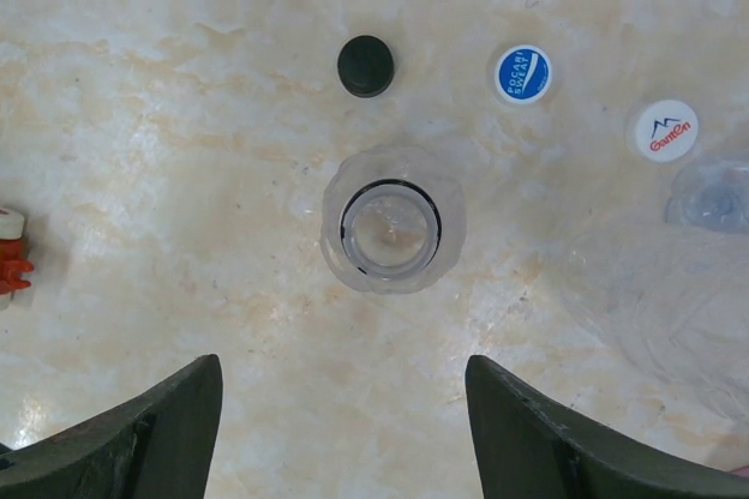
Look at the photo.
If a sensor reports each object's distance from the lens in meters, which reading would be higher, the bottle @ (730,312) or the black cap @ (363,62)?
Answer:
the black cap
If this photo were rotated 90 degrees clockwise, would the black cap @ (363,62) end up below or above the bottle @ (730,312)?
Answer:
above
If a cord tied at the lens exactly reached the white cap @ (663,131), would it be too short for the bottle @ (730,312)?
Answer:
no
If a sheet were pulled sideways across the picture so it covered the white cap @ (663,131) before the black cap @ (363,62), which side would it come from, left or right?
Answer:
right
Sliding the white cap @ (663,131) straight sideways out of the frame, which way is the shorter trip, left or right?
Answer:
right
